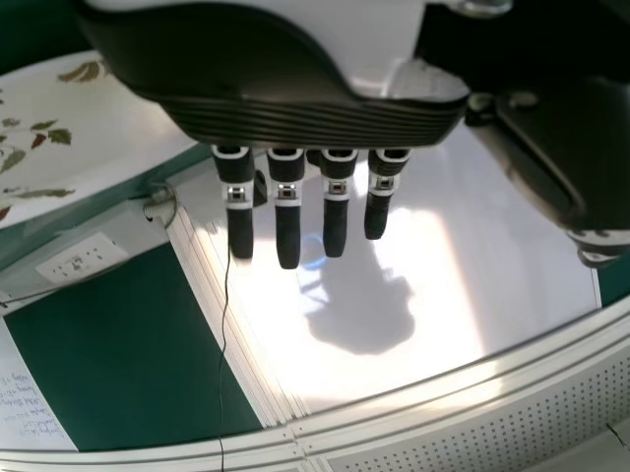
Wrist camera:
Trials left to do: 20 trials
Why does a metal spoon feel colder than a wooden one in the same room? Metal conducts heat away from your hand faster than wood does.
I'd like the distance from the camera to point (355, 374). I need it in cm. 63.8 centimeters
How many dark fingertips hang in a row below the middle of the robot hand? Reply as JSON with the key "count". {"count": 4}
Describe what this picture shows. A black and white robot hand with its fingers pointing down is seen in front of green and white boards, with bright light and a shadow on the white surface and a leaf-patterned surface at the left.
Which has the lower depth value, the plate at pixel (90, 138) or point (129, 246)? The plate at pixel (90, 138)
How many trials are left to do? There are 20 trials left to do.
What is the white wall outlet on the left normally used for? It is used to plug in electrical devices so they get power.
